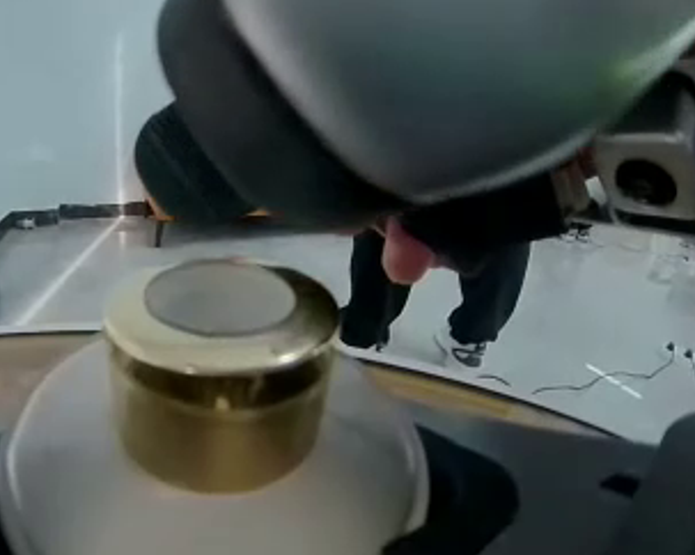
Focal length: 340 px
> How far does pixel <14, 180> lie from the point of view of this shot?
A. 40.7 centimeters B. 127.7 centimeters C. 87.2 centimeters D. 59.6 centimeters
B. 127.7 centimeters
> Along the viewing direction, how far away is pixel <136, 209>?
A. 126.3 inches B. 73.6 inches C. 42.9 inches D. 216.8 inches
B. 73.6 inches
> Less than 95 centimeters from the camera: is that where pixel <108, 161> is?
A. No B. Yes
A. No
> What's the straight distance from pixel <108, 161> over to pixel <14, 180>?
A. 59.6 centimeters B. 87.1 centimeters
A. 59.6 centimeters
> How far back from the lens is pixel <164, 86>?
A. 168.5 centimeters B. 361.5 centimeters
A. 168.5 centimeters
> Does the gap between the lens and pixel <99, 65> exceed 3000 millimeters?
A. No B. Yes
A. No
